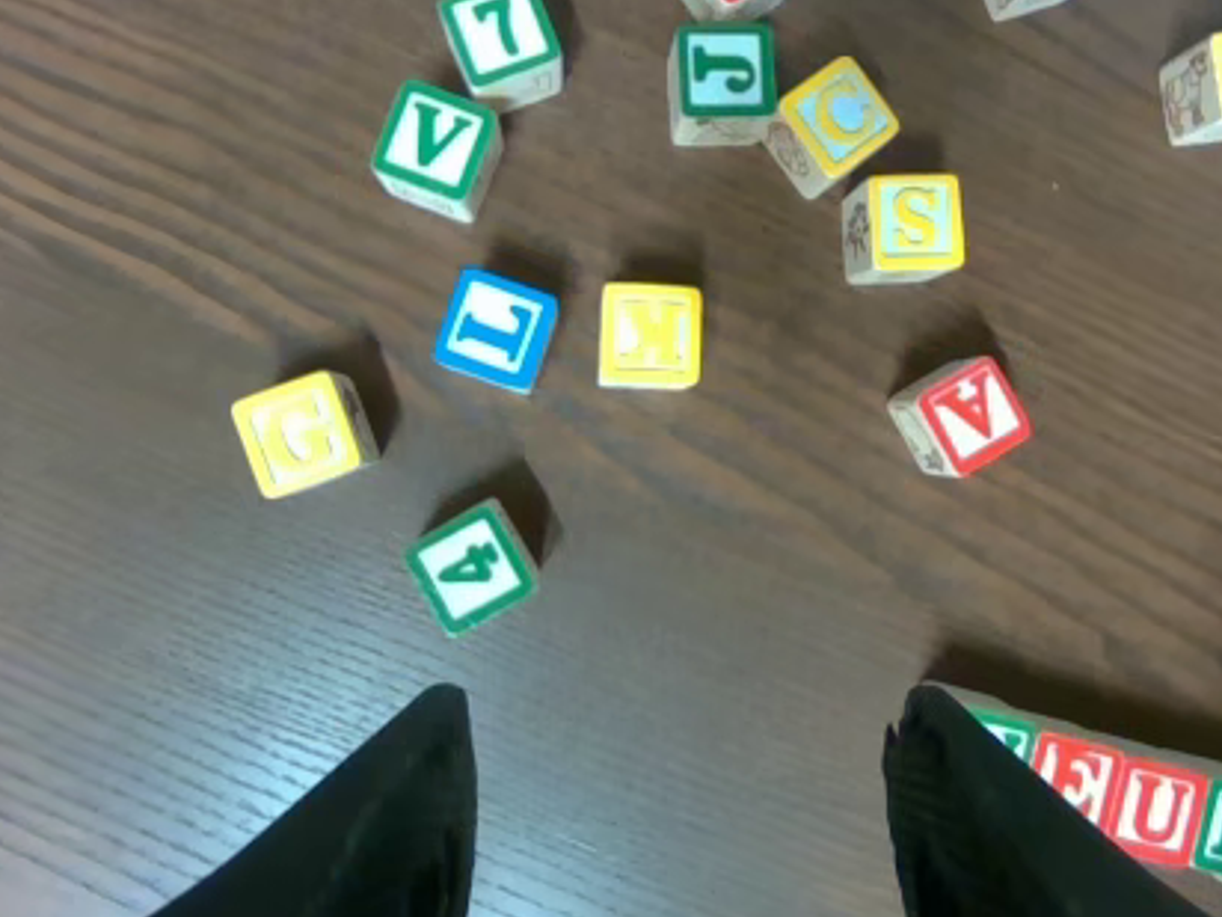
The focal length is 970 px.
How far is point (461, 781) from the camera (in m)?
0.091
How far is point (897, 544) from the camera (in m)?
0.330
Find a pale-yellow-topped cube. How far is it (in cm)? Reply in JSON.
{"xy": [651, 313], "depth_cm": 29.3}
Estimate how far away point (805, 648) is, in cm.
32.6
